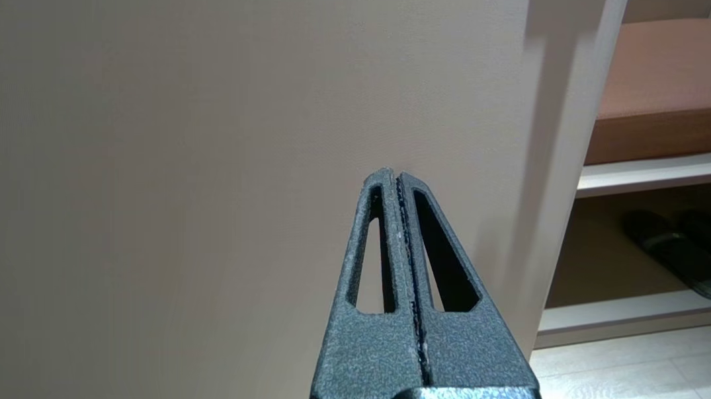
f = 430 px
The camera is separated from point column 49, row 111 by 0.40 m.
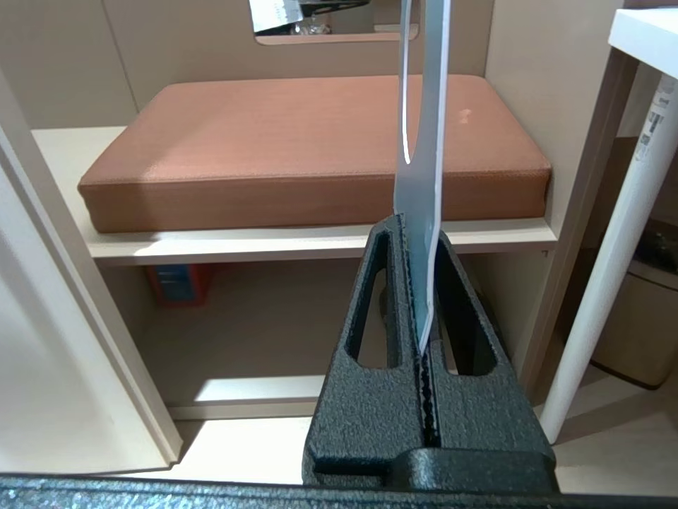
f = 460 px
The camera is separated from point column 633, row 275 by 0.80 m.
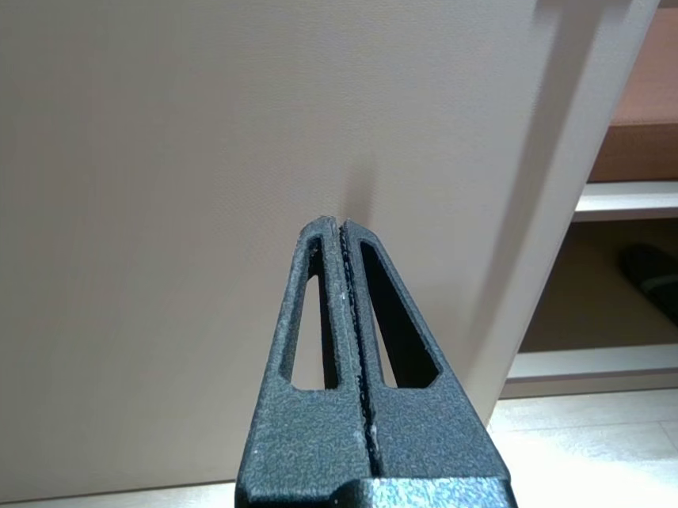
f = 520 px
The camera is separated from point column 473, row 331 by 0.65 m.
